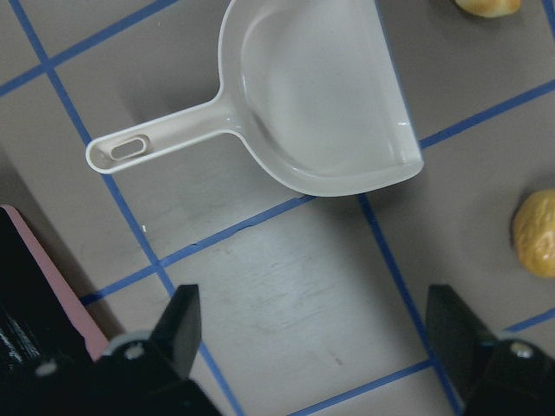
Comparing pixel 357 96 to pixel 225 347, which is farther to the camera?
pixel 225 347

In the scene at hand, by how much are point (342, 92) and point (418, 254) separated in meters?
0.184

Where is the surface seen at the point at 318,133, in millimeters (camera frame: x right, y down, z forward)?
(36, -71, 390)

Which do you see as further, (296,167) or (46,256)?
(46,256)

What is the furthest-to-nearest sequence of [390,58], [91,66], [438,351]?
[91,66], [390,58], [438,351]

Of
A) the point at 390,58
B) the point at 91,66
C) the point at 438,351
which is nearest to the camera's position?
the point at 438,351

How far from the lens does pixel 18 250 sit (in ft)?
1.326

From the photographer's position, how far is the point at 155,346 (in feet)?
0.329

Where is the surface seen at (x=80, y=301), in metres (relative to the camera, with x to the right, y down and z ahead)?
(-0.221, 0.104, 0.441)

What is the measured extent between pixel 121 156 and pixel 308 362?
0.289 metres

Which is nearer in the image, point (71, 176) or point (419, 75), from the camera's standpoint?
point (419, 75)

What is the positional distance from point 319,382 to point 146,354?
0.386 m

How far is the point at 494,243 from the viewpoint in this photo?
0.416 metres

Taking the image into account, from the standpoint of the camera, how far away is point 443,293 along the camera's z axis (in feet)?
0.434

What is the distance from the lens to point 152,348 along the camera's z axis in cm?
9.8

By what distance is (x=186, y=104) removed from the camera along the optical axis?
414mm

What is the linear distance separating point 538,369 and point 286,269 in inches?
13.48

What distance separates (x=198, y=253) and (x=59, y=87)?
0.738 feet

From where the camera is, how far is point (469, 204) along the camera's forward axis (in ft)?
1.352

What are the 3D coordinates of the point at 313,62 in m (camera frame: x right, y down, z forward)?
(0.030, -0.136, 0.378)

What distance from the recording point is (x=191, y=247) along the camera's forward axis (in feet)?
1.415

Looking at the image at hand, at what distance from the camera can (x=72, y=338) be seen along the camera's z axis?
0.409m

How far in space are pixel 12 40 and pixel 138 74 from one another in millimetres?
135
